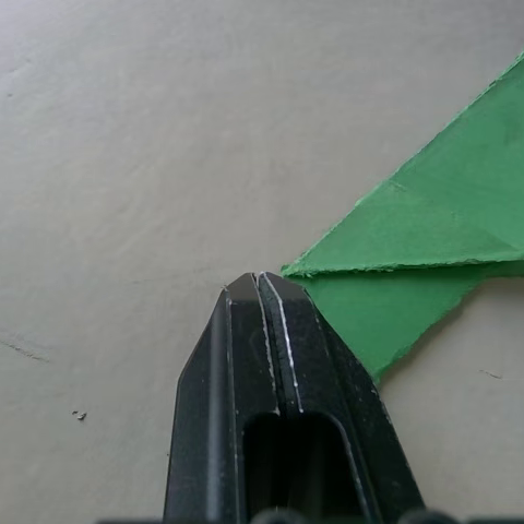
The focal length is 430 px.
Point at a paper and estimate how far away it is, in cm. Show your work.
Pixel: (465, 215)
Edge pixels: (409, 160), (513, 275)
Apparent size = √((513 - 409)² + (275 - 160)²) = 155 px
True size ≈ 4.0 cm
Distance from the camera = focal length · true size / apparent size = 430 · 4.0 / 155 = 11.1 cm
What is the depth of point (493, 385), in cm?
9.5
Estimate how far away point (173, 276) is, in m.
0.10
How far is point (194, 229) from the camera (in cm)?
11.0
